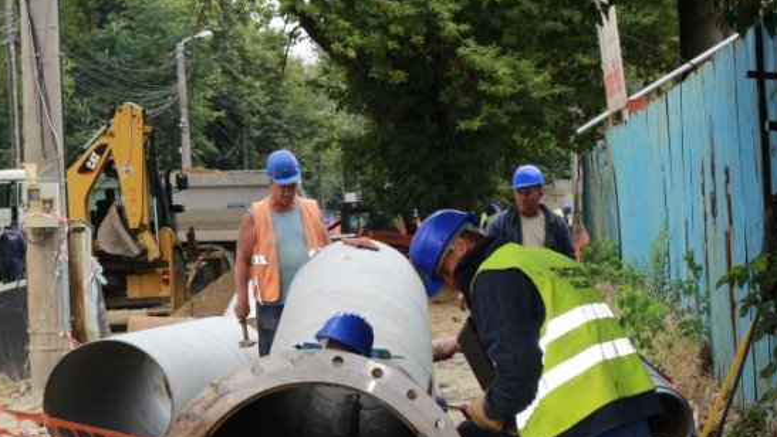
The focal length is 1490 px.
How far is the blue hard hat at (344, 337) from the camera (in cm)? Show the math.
Endpoints: (316, 332), (373, 347)
Physical size ~ 23.8 cm
Size in pixels = sqrt((373 - 316)**2 + (347 - 332)**2) = 59 px
Depth = focal length * physical size / size in pixels = 1490 * 23.8 / 59 = 601.1 cm
